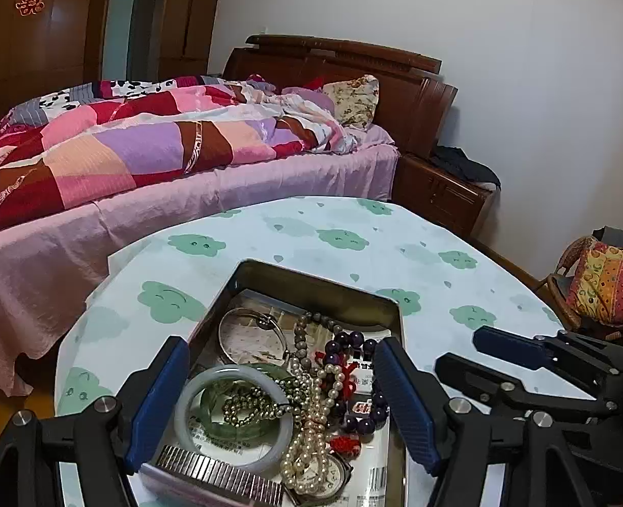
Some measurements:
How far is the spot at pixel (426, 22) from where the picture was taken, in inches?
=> 59.8
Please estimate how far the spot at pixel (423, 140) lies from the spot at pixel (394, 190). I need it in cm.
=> 34.6
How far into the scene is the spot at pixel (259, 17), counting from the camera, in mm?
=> 2331
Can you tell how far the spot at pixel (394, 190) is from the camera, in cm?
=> 170.7
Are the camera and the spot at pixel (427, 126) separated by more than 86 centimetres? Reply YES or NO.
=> YES
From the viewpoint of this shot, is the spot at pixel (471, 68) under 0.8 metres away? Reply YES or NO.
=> NO
